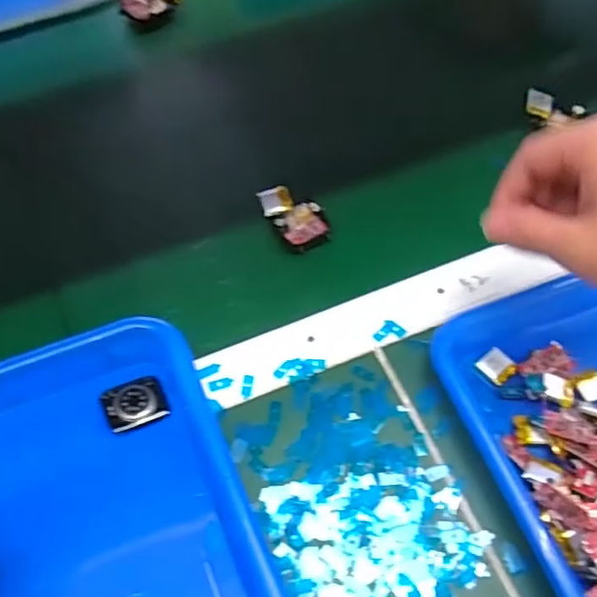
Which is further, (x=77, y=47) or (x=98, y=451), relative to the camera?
(x=77, y=47)

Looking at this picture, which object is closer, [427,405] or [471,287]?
[427,405]

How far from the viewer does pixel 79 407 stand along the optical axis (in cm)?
38.3

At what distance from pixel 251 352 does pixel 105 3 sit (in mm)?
415

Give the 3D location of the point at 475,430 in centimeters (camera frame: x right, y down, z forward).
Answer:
(10.5, 8.0, 33.0)

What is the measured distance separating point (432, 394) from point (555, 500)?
0.331ft

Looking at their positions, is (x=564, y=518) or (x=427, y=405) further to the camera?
(x=427, y=405)

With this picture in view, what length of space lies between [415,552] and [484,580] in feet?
0.14

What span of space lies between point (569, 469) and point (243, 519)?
0.19 metres

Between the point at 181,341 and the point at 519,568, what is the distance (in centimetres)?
24.3

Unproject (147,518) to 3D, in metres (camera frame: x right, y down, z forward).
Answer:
(-0.114, 0.168, 0.415)

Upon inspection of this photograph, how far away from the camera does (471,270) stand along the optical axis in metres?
0.42

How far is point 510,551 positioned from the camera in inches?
12.12

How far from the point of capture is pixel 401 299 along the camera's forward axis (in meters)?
0.41

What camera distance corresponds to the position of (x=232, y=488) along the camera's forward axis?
0.31 meters

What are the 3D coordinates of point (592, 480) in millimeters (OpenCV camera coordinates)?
(168, 104, 311)

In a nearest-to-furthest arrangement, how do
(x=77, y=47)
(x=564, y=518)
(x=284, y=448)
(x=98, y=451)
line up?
(x=564, y=518) < (x=284, y=448) < (x=98, y=451) < (x=77, y=47)

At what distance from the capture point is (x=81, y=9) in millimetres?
633

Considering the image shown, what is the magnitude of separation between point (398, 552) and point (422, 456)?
6.2cm

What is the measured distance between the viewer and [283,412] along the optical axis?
365 millimetres

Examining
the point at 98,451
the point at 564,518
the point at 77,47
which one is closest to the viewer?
the point at 564,518

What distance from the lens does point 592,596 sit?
28.3 cm

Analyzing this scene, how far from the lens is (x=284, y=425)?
0.36 metres
